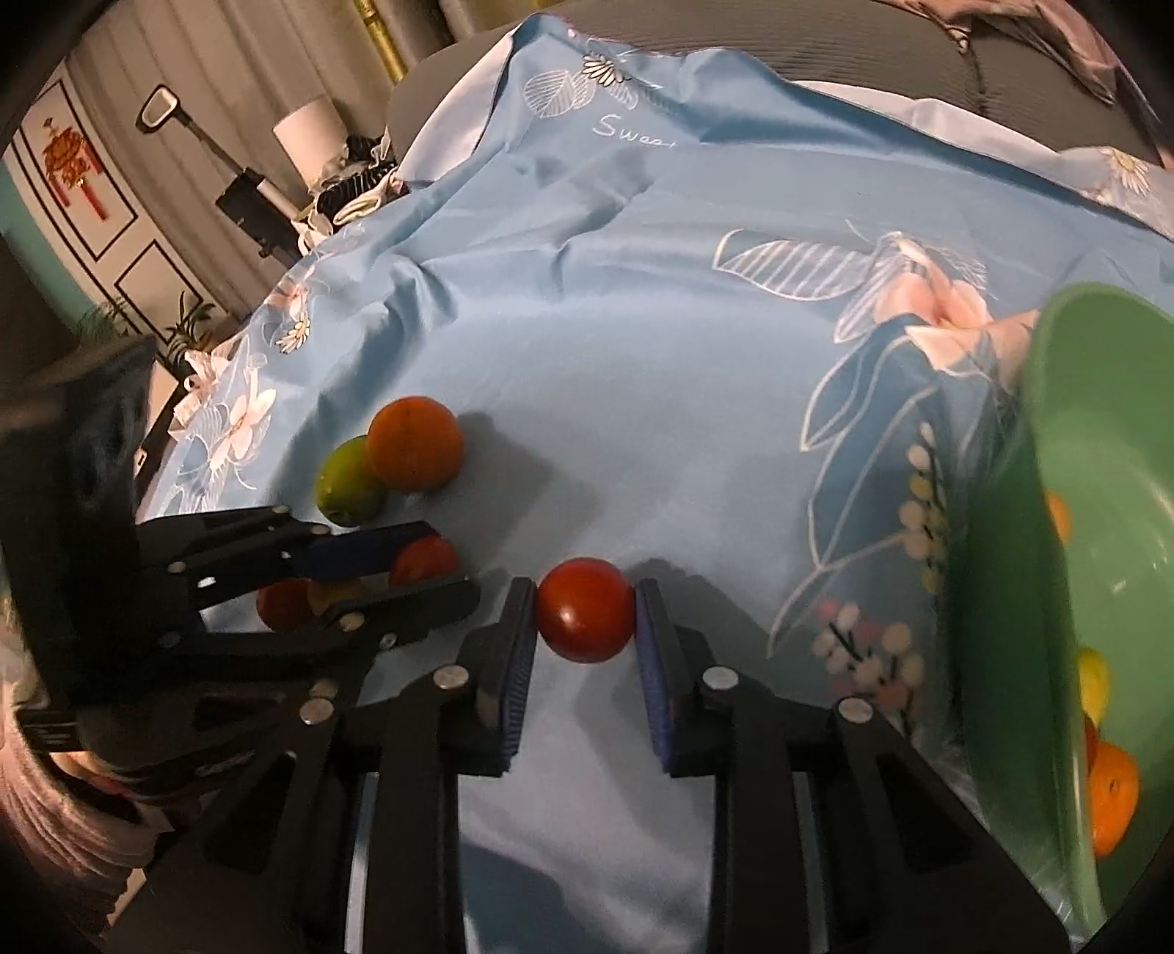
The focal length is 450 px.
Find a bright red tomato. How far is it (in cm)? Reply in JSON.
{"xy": [585, 607], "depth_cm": 10.8}
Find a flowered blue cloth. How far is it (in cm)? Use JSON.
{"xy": [719, 319], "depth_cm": 19.4}
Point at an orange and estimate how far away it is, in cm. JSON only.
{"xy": [413, 439], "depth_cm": 17.5}
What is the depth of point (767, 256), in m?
0.177
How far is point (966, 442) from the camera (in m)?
0.111
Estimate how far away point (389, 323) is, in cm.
24.2
